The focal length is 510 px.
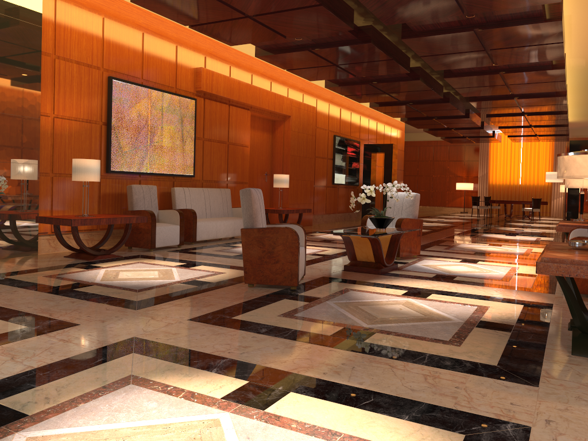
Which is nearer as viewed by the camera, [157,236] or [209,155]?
[157,236]

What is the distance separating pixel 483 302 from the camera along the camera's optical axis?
15.0 feet

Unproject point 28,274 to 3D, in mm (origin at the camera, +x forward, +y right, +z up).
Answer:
(5278, -2755, -774)

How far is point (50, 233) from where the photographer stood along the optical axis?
694 centimetres

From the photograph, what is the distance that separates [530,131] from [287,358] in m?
18.0

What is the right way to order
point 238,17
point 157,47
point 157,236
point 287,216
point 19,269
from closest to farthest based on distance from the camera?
point 19,269
point 238,17
point 157,236
point 157,47
point 287,216

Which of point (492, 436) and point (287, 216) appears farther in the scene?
point (287, 216)

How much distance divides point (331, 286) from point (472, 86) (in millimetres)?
7549

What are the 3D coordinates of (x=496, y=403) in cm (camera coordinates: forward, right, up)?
(236, 94, -94)

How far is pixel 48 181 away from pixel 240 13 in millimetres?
3429

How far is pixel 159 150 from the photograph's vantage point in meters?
8.61

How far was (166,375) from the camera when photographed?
2588 millimetres

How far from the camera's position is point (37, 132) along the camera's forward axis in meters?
6.64

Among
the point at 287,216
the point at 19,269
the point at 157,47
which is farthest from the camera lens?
the point at 287,216

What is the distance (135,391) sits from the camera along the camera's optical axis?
2383mm

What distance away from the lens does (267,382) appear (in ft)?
8.31

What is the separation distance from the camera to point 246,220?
4.97 metres

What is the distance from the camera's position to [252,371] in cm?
269

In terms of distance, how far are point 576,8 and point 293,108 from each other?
244 inches

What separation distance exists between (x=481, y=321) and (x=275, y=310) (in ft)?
5.20

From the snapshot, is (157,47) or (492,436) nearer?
(492,436)

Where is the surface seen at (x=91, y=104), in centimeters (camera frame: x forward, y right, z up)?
(743, -296, 140)

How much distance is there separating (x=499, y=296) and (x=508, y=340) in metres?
1.56
